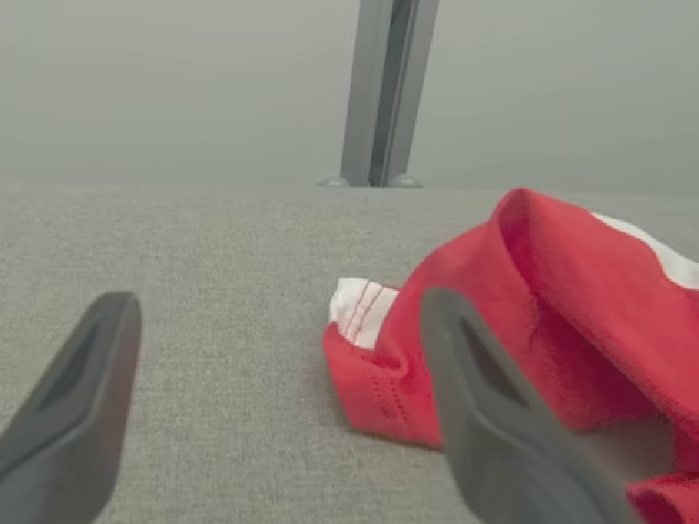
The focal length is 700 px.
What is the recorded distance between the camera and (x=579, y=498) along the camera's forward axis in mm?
72

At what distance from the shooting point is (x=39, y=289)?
29.5 cm

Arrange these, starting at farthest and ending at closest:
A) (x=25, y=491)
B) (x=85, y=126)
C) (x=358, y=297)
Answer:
(x=85, y=126), (x=358, y=297), (x=25, y=491)

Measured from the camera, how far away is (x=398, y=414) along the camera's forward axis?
233 mm

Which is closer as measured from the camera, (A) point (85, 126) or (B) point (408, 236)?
(B) point (408, 236)

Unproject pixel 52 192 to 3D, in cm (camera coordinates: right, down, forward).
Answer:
(-17.0, -4.0, 38.9)

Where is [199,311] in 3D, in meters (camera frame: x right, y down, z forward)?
(-0.063, 0.021, 0.291)

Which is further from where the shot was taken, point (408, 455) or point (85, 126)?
point (85, 126)

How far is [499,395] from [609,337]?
0.530 feet

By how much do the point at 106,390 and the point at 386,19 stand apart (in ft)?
2.129

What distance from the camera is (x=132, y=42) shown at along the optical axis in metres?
0.651

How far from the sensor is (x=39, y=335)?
26.7 centimetres

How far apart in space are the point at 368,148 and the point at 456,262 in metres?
0.505

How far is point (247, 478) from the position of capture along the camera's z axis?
217 millimetres

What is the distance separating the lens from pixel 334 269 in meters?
0.332

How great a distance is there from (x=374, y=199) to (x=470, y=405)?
1.093ft

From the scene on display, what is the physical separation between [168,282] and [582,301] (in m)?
0.173

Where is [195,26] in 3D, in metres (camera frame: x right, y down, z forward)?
(-0.145, -0.223, 0.652)

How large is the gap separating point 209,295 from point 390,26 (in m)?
0.463

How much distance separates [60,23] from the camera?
0.634 m

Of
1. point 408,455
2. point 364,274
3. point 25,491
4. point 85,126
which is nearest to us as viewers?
point 25,491

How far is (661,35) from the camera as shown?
28.05 inches

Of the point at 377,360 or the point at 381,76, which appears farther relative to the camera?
the point at 381,76
